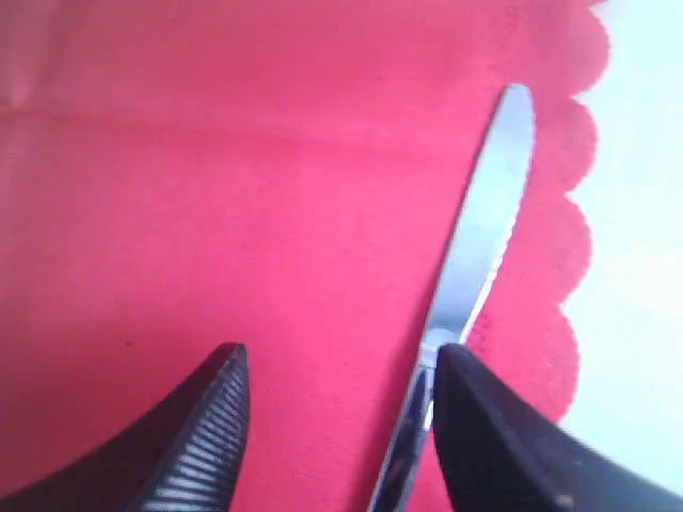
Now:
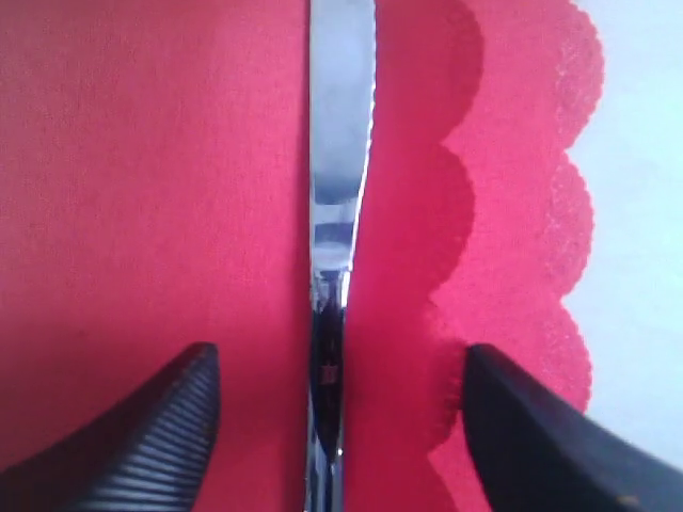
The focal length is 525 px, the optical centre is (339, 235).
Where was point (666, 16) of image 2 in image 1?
[662, 176]
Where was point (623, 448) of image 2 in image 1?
on the gripper
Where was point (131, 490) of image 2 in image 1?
on the gripper
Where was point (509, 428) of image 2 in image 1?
on the gripper
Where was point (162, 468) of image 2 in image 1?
on the gripper
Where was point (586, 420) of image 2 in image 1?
on the gripper
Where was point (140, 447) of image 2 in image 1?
on the gripper
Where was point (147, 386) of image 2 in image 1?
on the gripper
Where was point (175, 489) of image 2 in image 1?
on the gripper
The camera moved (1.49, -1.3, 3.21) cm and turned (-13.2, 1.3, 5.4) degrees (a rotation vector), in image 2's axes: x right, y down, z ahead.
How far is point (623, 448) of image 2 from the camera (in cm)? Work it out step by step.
In image 1: it moves with the camera, so can't triangulate
Depth ≈ 7.7 cm
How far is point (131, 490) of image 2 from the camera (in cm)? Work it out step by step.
In image 1: it moves with the camera, so can't triangulate
Depth ≈ 7.2 cm
